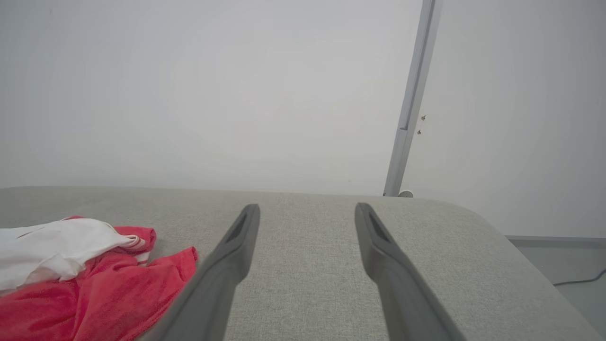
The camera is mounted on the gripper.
What's the distance to the garment at pixel <94, 280> from the camera position?
About 7.8 in.
Which has more distance from the camera: the spot at <378, 270> or the spot at <472, 146>?
The spot at <472, 146>.
Distance of the spot at <290, 214> from the lens?
About 15.5 in.
Which one's further back, the spot at <396, 227> or the spot at <111, 117>?
The spot at <111, 117>.
